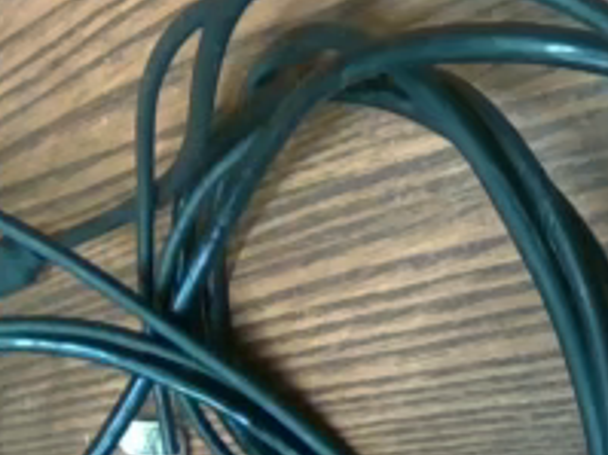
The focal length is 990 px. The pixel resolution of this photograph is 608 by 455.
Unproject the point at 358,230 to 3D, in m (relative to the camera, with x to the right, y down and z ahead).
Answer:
(0.010, 0.001, 0.182)

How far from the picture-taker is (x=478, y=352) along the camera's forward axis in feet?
0.568

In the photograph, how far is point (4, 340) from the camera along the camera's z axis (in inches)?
8.07

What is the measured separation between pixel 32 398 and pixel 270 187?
0.345 feet

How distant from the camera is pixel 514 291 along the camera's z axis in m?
0.165

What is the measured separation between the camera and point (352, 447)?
19.6 centimetres

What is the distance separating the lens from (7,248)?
0.240 meters

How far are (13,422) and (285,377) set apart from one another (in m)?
0.099

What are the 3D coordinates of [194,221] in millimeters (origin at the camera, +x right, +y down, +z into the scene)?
(-21, -1, 194)

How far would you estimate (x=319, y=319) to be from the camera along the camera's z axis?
0.193m

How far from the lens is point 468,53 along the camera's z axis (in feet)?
0.445

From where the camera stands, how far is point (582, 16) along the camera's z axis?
12.1 centimetres

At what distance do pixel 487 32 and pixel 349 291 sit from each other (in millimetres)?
68

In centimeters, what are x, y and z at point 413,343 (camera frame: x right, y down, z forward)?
(2.0, 2.2, 18.1)

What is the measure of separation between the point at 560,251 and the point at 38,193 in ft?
0.474

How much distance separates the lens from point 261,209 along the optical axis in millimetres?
195
